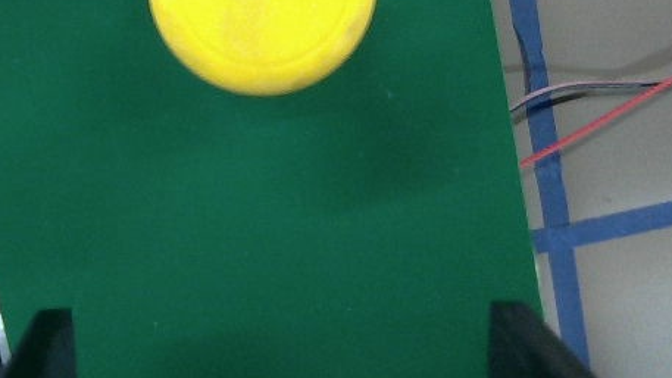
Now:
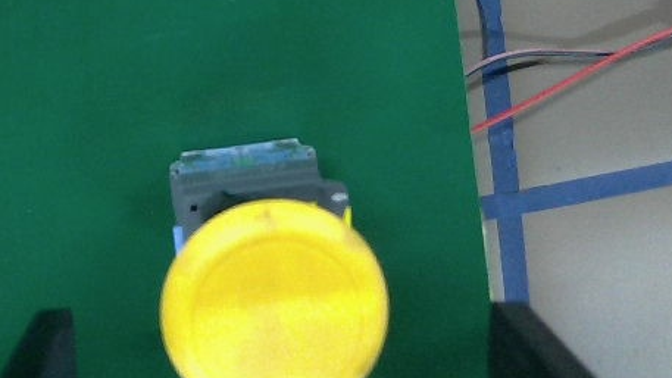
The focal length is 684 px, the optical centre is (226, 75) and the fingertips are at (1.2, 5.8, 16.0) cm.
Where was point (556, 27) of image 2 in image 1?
[599, 58]
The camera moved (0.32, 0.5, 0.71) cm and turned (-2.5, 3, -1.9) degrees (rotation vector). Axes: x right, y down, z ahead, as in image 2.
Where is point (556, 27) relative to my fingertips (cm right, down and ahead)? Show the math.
Match in image 1: (599, 58)
Lens distortion: small, but there's too little parallax to triangulate reliably
Depth ≈ 25.7 cm
Right of the camera = (x − centre x) × depth / focal length = (556 − 226) × 25.7 / 684 = 12.4 cm
Down from the camera = (y − centre y) × depth / focal length = (27 − 75) × 25.7 / 684 = -1.8 cm
Offset = (right, down, depth) − fingertips = (12.4, -1.8, 25.7) − (1.2, 5.8, 16.0) = (11.2, -7.6, 9.7) cm
Between the fingers? no
